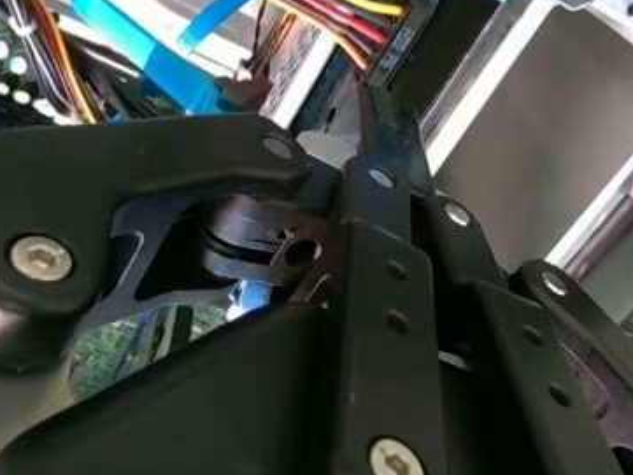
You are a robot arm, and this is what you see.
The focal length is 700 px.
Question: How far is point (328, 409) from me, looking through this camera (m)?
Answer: Roughly 0.073 metres.

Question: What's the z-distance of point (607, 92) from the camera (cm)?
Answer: Roughly 21.8 centimetres.

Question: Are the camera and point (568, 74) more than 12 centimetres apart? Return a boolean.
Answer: True

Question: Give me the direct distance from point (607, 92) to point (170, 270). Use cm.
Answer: Roughly 16.4 centimetres.

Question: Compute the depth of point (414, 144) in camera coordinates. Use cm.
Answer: Roughly 14.2 centimetres.

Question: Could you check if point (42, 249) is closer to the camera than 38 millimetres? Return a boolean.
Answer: False

